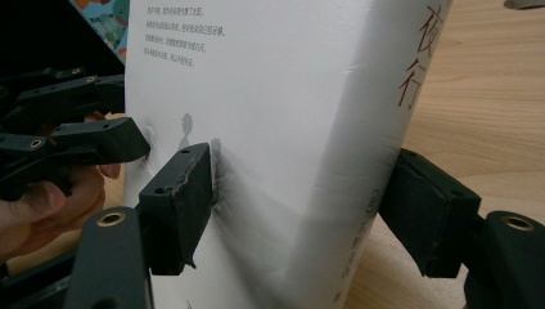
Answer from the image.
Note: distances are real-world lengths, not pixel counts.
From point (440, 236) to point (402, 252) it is 10.1 cm.
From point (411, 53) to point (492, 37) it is 28.8 cm.
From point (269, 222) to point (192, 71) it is 7.2 cm.
